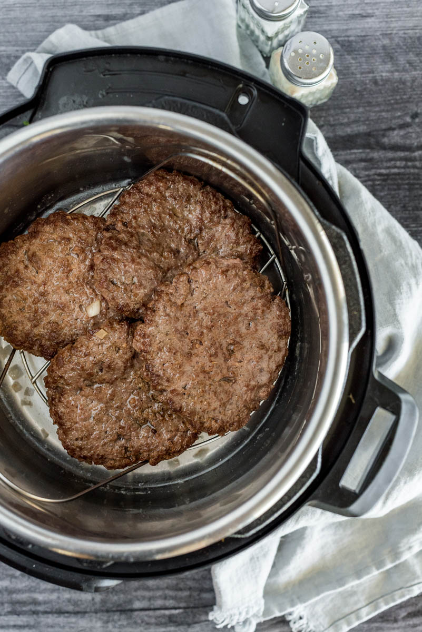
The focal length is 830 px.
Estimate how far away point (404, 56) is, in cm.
64.4
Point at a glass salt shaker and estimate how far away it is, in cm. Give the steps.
Pixel: (305, 68)
Edge pixels: (295, 35), (316, 105)
Span in pixels = √((316 − 295)² + (105 − 35)²) = 73 px
True span ≈ 5.2 cm
Depth = focal length × true span / span in pixels = 830 × 5.2 / 73 = 59.1 cm
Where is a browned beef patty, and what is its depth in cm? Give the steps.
Pixel: (214, 342)
Edge pixels: (205, 431), (223, 259)
Span in pixels = √((223 − 205)² + (431 − 259)²) = 173 px
True span ≈ 11.5 cm
Depth = focal length × true span / span in pixels = 830 × 11.5 / 173 = 55.2 cm
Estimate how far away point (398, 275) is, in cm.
60.1
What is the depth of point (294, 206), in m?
0.50
